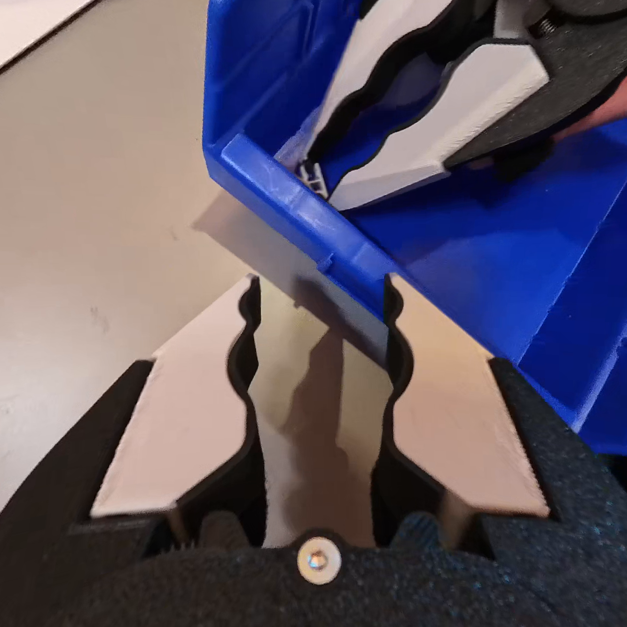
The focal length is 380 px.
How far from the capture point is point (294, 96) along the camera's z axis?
17.2 cm

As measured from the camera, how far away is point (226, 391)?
0.084 m

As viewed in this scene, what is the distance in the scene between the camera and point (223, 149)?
146mm

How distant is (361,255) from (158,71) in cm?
14.8

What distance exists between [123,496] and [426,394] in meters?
0.060

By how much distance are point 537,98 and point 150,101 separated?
177 millimetres

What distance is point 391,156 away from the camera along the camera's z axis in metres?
0.153

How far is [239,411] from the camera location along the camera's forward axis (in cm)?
7.9

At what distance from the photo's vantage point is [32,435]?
0.172 m

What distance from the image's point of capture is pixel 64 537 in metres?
0.058

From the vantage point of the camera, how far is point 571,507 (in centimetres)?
5.9

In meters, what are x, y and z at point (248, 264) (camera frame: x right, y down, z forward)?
(-0.033, -0.026, 0.198)

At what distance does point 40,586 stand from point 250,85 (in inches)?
5.71

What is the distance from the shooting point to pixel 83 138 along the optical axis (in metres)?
0.188

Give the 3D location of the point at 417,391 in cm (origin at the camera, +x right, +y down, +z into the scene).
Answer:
(2.3, 1.7, 8.2)

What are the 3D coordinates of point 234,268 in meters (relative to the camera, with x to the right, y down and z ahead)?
(-0.040, -0.023, 0.196)
